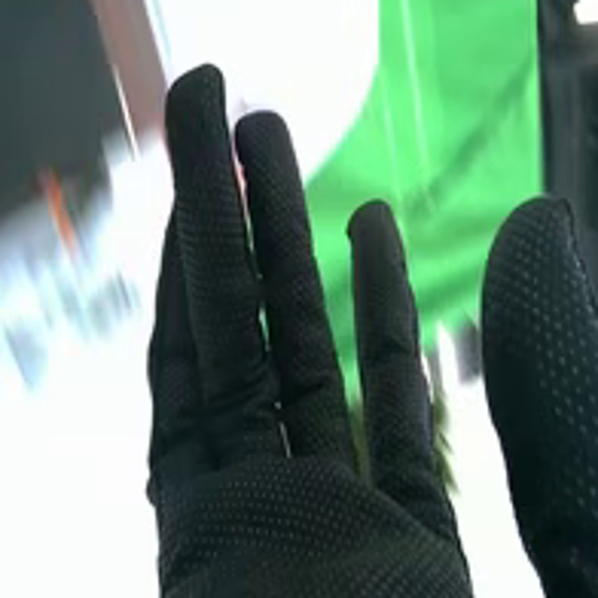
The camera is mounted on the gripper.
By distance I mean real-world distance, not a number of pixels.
The Euclidean distance from the point at column 102, row 373 to the point at column 413, row 105 measures 121.7 cm.
The point at column 443, row 282 lies at roughly 133.5 cm from the camera.
Seen from the camera, the point at column 462, row 227 lies further off than the point at column 102, row 373 by about 105.3 cm.
In camera coordinates, the point at column 32, row 294 has a depth of 20.8 cm.
In this photo, of the point at column 77, row 236 and the point at column 413, row 105, the one closer to the camera is the point at column 77, row 236.
From the lens, the point at column 90, row 300 is about 25.1 cm away.
Between the point at column 90, row 300 and the point at column 443, row 282, the distance is 129.9 cm.
